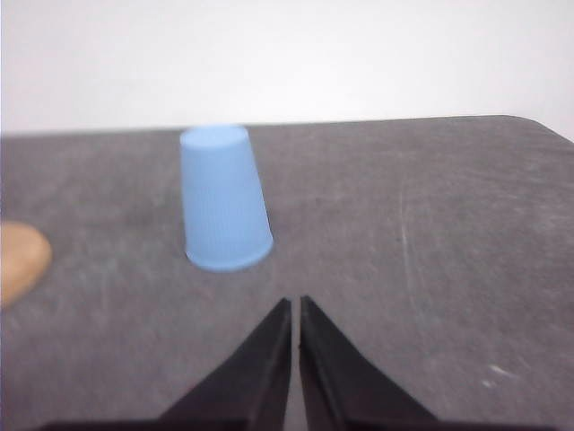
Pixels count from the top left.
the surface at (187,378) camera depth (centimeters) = 26.0
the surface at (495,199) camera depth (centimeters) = 44.6
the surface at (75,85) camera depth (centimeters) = 68.7
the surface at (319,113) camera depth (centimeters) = 70.6
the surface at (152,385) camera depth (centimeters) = 25.6
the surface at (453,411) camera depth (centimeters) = 23.3
